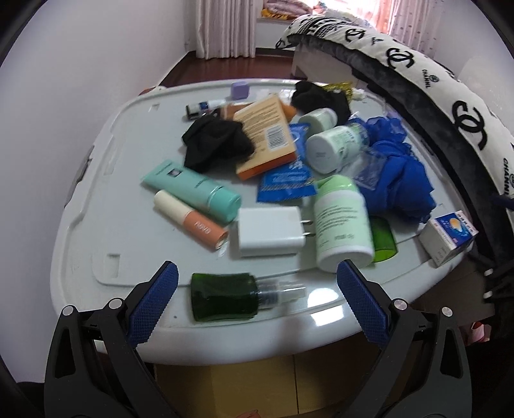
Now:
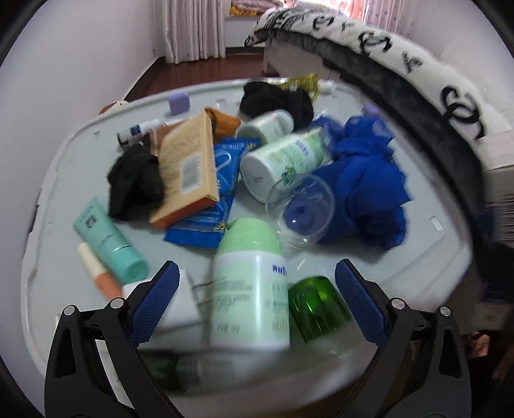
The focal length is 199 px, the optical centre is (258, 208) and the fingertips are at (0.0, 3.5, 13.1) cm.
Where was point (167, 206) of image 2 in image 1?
[254, 160]
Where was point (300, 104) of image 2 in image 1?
[343, 104]
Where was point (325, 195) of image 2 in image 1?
[368, 174]
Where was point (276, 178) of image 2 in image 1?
[336, 154]
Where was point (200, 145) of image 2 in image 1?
[280, 118]
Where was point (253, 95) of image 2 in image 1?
[304, 92]
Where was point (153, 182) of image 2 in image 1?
[245, 140]
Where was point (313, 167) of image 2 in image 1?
[357, 152]
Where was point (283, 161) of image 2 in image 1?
[340, 143]
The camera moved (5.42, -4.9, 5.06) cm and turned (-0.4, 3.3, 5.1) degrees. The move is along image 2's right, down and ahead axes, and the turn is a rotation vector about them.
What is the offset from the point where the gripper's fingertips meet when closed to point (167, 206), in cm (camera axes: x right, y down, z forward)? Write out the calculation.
Match in image 1: (254, 160)
Lens distortion: too large to triangulate
Estimated depth ≈ 15.3 cm
Right of the camera ≈ -7.6 cm
Down from the camera ≈ -0.2 cm
From the fingertips = (right, down, depth) − fingertips = (-7.6, -0.2, 15.3) − (0.0, 3.5, 13.1) = (-7.6, -3.7, 2.2) cm
Is that point where the fingertips would close? no
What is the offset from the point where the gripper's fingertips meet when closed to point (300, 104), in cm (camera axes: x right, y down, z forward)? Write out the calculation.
Match in image 1: (343, 104)
Lens distortion: too large to triangulate
Estimated depth ≈ 22.8 cm
Right of the camera ≈ 5.5 cm
Down from the camera ≈ -13.6 cm
From the fingertips = (right, down, depth) − fingertips = (5.5, -13.6, 22.8) − (0.0, 3.5, 13.1) = (5.5, -17.1, 9.7) cm
Is that point where the fingertips would close? no
